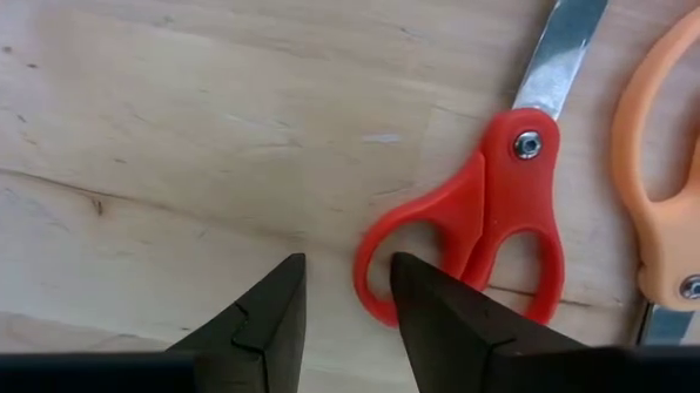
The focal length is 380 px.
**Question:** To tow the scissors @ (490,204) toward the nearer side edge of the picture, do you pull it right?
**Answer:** yes

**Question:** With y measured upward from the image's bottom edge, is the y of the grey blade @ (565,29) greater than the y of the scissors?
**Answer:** yes

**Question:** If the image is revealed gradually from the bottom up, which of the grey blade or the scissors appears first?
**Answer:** the scissors

